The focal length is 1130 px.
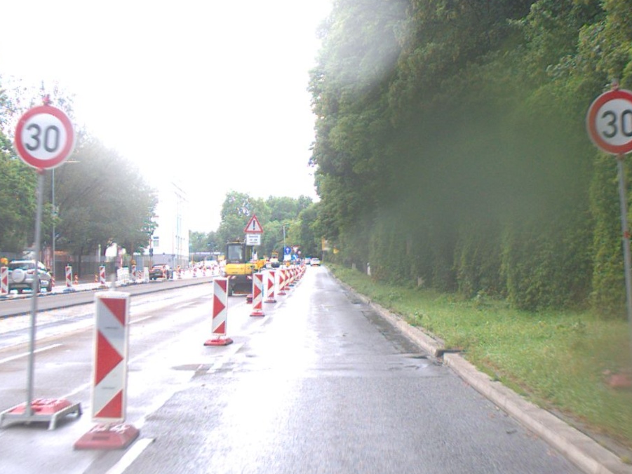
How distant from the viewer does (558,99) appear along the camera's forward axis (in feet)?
85.7

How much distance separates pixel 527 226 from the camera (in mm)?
26471

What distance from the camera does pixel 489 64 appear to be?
3467 cm

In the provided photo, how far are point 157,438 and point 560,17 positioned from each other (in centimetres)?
2258

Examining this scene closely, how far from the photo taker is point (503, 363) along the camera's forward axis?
50.0 ft

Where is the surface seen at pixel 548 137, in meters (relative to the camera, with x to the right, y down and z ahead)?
(5.39, -2.21, 26.06)

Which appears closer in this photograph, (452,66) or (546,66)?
(546,66)

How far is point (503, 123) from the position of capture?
33.1 m

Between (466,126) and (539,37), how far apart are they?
10.3ft

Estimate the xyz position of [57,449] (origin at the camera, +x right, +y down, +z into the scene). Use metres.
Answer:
(-2.36, 1.85, 10.45)

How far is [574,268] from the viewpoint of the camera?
25.6 m

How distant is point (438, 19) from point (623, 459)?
95.7ft

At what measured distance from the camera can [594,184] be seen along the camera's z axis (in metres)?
22.4

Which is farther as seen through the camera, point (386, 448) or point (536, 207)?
point (536, 207)

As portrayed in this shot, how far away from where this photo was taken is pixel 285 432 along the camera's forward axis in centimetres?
1051

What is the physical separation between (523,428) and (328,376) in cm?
587

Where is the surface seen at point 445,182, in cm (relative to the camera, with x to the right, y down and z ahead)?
(428, -172, 3715)

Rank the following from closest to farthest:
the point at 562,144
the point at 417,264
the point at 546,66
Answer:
the point at 562,144 < the point at 546,66 < the point at 417,264

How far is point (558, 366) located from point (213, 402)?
4.36 metres

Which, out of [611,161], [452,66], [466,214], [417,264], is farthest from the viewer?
[417,264]

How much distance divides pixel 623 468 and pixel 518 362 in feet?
22.8

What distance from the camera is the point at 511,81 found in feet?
108

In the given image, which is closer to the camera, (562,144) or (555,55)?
(562,144)
